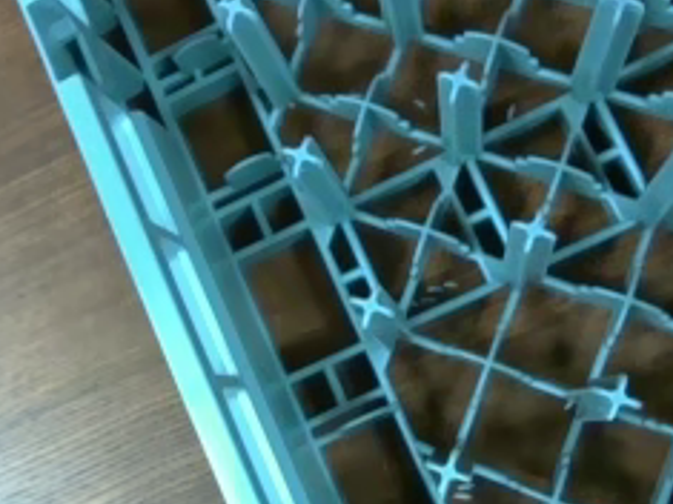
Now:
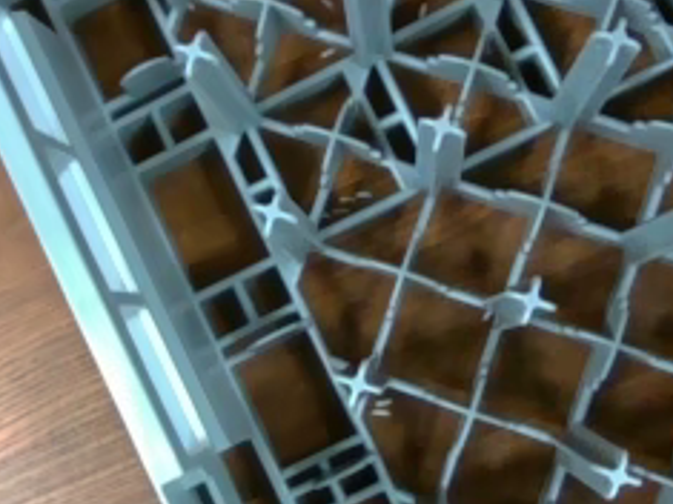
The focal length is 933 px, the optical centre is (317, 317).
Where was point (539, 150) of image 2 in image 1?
[623, 247]
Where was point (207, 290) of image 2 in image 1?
[299, 372]
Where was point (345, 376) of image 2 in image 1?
[433, 463]
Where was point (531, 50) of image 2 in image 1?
[615, 152]
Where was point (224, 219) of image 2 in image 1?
[316, 304]
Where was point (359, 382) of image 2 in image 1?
[449, 470]
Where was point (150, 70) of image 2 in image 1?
[253, 164]
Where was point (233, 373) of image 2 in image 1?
[321, 452]
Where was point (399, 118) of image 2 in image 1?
[487, 214]
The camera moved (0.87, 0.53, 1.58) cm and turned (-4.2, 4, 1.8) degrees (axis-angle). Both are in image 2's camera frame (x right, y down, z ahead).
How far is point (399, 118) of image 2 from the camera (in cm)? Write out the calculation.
In image 1: (487, 214)
Lens distortion: small
With the camera's turn undone = (487, 214) rotated by (4.2, -4, -1.8) degrees = (418, 141)
Parallax in y = 141 − 118 = 23 px
Pixels from centre = 141 − 317 = -176 px
Depth = (focal length × move down − pixels from centre × move ahead) / parallax = (933 × 0.53 − (-176) × 1.58) / 23 = (494.49 − (-278.08)) / 23 = 772.57 / 23 = 33.6 cm
